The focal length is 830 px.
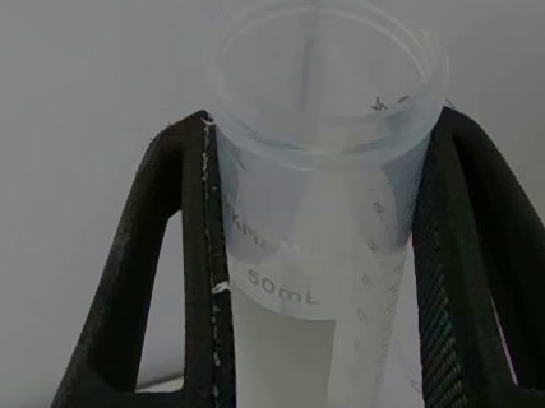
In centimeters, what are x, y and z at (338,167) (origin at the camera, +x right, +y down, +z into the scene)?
(1.1, -0.6, 13.6)

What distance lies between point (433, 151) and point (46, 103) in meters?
0.245

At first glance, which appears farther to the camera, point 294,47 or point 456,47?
point 456,47

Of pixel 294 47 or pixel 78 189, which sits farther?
pixel 78 189

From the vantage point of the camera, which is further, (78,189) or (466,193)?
(78,189)

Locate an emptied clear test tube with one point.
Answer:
(318, 213)

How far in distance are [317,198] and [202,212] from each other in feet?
0.065

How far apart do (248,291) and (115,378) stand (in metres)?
0.052

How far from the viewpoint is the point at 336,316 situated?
16.1cm

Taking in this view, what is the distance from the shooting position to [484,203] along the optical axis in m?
0.138

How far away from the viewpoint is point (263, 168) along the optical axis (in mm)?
140

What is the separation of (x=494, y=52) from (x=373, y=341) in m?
0.140

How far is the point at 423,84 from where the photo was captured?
0.141 metres

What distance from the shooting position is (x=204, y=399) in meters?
0.104

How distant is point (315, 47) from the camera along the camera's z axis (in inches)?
6.06

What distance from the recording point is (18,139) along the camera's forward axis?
35.8 centimetres

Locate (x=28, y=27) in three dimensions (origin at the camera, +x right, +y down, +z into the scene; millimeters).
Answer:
(-97, -70, 326)

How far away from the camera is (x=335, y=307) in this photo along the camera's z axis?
0.159 metres
